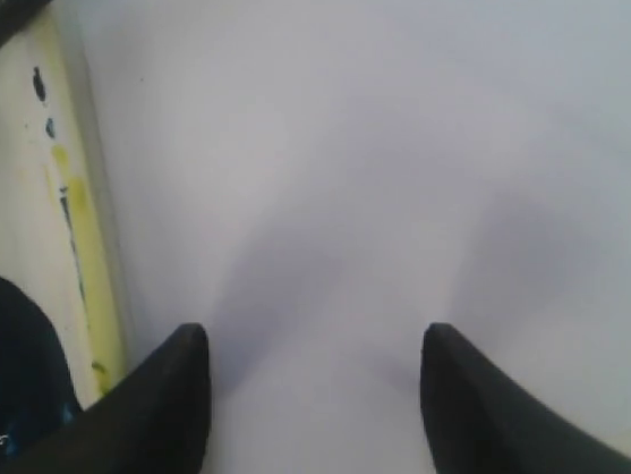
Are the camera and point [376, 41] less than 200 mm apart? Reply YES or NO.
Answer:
YES
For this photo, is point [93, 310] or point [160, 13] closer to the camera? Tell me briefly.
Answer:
That's point [93, 310].
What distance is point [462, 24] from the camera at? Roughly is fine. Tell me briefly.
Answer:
About 145 mm.
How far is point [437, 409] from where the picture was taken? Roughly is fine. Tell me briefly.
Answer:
The depth is 108 mm.
